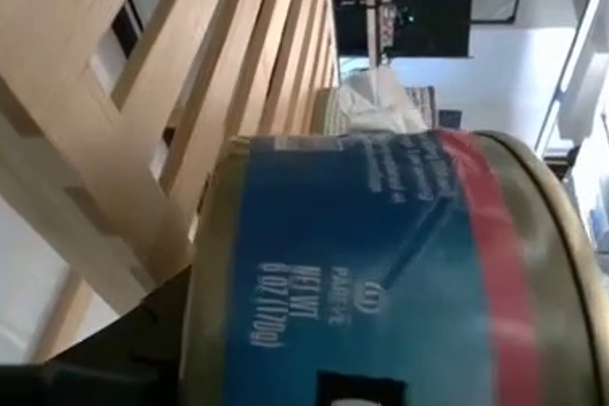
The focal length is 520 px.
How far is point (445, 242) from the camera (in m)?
0.065
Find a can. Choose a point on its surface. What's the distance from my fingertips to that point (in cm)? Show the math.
Where the fingertips would meet: pixel (341, 264), depth ~ 11.0 cm
Can: pixel (401, 329), depth ~ 5.9 cm
Ahead = object depth - fingertip depth = 5.9 - 11.0 = -5.1 cm
Right of the fingertips ~ 0.2 cm
Down from the fingertips ~ -0.1 cm
Total distance = sqrt(ahead**2 + right**2 + down**2) = sqrt((-5.1)**2 + 0.2**2 + (-0.1)**2) = 5.1 cm
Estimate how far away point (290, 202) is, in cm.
7.1
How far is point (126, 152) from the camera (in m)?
0.094
